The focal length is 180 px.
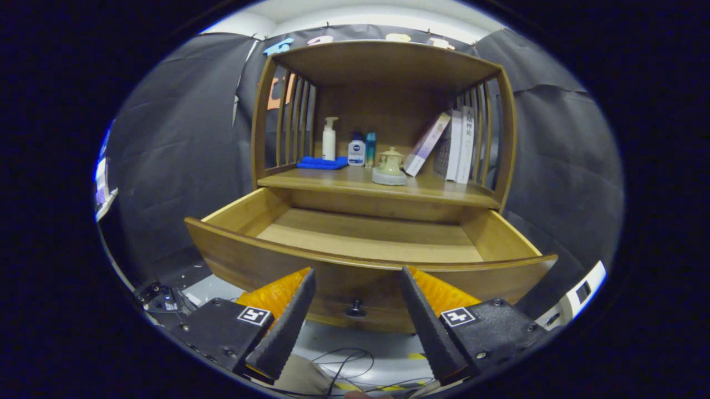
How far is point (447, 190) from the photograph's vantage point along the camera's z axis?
366 mm

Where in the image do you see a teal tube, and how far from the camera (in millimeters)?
(370, 149), 599 millimeters

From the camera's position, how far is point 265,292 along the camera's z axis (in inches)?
3.80

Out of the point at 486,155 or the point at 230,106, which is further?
the point at 230,106

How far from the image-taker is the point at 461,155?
0.434 meters

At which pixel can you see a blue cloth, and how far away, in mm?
[322,162], 531 mm

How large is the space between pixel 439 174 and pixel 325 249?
1.417ft

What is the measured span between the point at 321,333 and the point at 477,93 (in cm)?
107.1

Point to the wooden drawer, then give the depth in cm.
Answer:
(366,235), 38.4 cm

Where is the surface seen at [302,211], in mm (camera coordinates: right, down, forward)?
(-155, 16, 478)

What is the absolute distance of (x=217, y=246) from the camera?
0.184 metres

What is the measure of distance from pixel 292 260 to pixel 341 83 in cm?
67.8

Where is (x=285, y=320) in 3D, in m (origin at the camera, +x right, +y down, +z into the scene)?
(-0.039, 0.068, 0.071)

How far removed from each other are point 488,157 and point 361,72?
0.457 m

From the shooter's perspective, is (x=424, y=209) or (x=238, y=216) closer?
(x=238, y=216)

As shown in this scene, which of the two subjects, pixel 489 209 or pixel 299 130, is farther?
pixel 299 130

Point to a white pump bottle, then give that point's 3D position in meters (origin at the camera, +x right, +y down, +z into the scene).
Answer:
(329, 139), at (-0.099, -0.257, 0.559)

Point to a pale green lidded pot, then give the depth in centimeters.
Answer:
(390,166), 37.0 centimeters

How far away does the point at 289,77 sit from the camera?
1.127ft

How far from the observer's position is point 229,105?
0.766 metres

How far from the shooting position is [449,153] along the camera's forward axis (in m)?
0.450

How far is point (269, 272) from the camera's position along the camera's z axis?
0.578 ft
